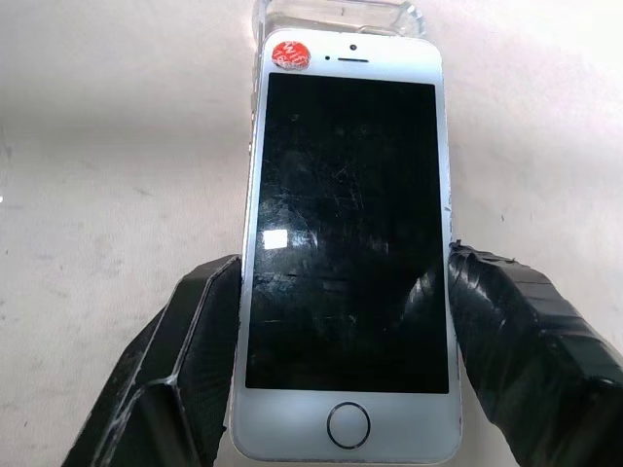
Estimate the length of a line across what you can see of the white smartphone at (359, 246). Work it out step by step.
Real size ≈ 5.2 cm
Endpoints: (245, 244), (448, 248)
Size in the image = √((448 − 245)² + (248 − 244)²) = 203 px
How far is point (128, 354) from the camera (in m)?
0.063
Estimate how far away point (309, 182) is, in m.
0.103
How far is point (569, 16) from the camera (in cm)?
16.3
